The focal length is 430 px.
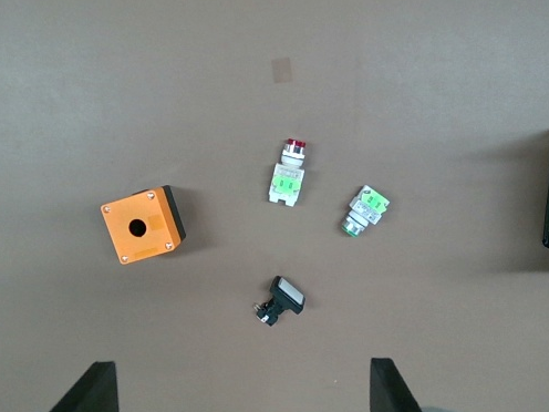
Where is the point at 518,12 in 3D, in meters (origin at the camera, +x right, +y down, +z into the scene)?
(0.298, -0.236, 0.520)

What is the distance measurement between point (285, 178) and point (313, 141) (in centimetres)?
6.4

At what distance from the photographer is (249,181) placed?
0.56 metres

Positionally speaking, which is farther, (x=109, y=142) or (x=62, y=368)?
(x=62, y=368)

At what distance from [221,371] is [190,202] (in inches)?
9.75

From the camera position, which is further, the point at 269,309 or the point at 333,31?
the point at 269,309

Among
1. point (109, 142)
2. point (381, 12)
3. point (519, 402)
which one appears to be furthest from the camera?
point (519, 402)

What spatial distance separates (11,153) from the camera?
0.57 meters

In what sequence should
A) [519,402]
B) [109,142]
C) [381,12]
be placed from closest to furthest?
1. [381,12]
2. [109,142]
3. [519,402]

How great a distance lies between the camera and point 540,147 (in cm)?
54.6

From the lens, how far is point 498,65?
531 mm

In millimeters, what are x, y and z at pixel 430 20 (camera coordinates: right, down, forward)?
(191, -227, 524)

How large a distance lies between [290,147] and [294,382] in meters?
0.33

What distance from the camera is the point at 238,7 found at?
528 mm

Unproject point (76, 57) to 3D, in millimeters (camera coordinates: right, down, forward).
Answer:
(-252, -190, 543)

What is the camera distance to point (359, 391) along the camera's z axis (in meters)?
0.61

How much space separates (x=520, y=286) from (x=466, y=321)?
0.09 metres

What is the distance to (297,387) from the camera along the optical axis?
0.61 meters

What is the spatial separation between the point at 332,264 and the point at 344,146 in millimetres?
157

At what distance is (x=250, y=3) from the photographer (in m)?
0.53

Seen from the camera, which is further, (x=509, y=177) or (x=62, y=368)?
(x=62, y=368)

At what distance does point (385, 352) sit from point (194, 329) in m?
0.27

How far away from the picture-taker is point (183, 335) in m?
0.60
